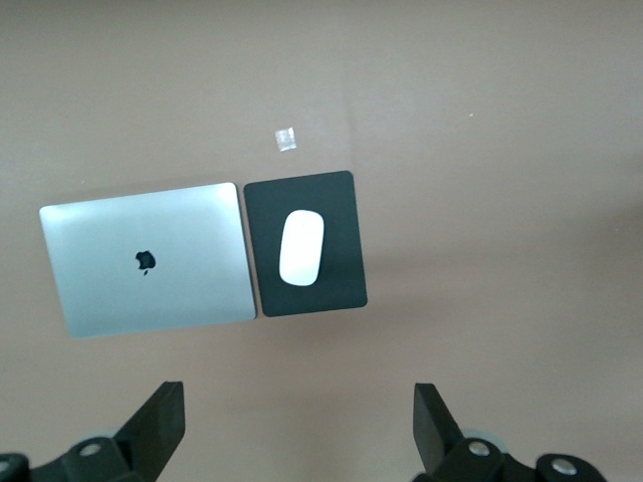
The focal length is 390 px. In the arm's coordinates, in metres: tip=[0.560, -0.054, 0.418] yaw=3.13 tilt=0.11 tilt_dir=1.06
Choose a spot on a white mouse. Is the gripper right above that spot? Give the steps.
White mouse: at (302, 240)
Where the gripper would land: (333, 234)
Offset right in the image ≈ -0.045 m
Offset up in the image ≈ -0.009 m
Image right, in the arm's axes = (cos(yaw), sin(yaw)) = (cos(3.13), sin(3.13)) = (-1.000, 0.012)
Image up, in the arm's axes = (-sin(yaw), cos(yaw)) = (-0.012, -1.000)
Move = offset right × image right + offset up × image up = -0.045 × (-1.000, 0.012) + (-0.009) × (-0.012, -1.000) = (0.045, 0.008) m
New position = tip + move = (0.560, -0.054) + (0.045, 0.008) = (0.605, -0.046) m
Length of the move = √(0.045² + 0.008²) = 0.046 m
Lined up (within 0.02 m)? 0.046 ≥ 0.02, so no
